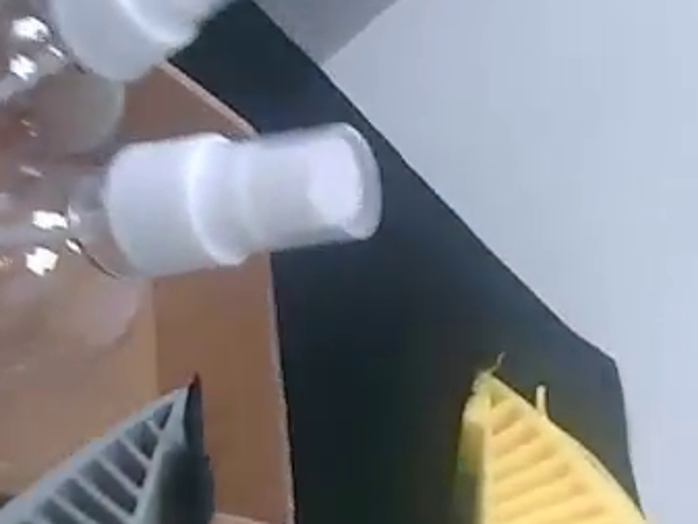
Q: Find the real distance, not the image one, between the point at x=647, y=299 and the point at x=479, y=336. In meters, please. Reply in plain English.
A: The point at x=647, y=299 and the point at x=479, y=336 are 0.279 m apart.
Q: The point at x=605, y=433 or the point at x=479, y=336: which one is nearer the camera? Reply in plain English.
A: Between the point at x=605, y=433 and the point at x=479, y=336, the one closer to the camera is the point at x=479, y=336.
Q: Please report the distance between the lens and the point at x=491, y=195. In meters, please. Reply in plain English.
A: The point at x=491, y=195 appears at a camera distance of 0.851 m.
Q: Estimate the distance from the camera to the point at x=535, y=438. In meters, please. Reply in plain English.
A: Relative to the camera, the point at x=535, y=438 sits at a depth of 0.116 m.
